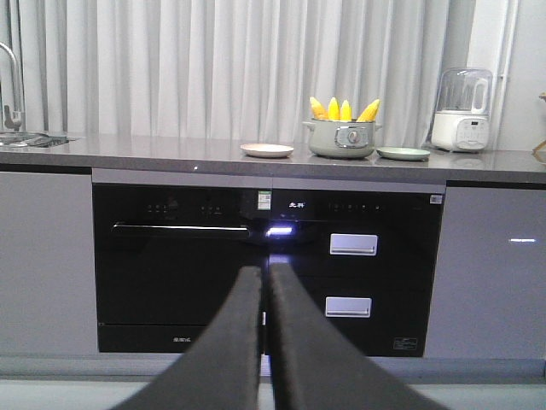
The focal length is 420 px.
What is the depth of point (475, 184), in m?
1.417
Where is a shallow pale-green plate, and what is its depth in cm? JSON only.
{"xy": [403, 155], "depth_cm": 150.5}
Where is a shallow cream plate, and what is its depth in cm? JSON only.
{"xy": [267, 151], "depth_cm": 142.3}
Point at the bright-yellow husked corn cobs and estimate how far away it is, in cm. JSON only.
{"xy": [345, 110], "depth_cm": 161.9}
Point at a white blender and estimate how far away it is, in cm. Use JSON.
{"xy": [460, 112], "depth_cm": 181.4}
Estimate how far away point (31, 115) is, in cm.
189.3
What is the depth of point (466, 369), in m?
1.583
